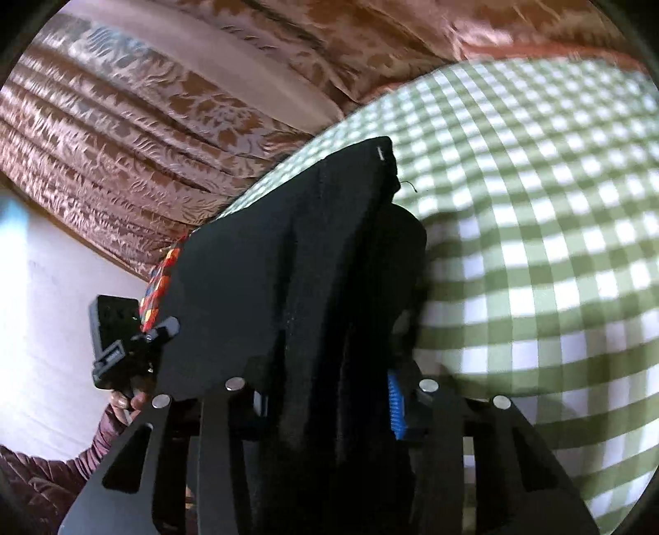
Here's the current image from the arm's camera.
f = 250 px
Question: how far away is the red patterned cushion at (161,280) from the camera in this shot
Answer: approx. 66.7 centimetres

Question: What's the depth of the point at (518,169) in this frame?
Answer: approx. 13.6 centimetres

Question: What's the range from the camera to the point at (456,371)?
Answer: approx. 11.8 centimetres

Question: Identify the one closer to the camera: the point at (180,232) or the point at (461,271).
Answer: the point at (461,271)

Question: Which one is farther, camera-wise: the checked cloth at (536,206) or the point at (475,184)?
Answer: the point at (475,184)

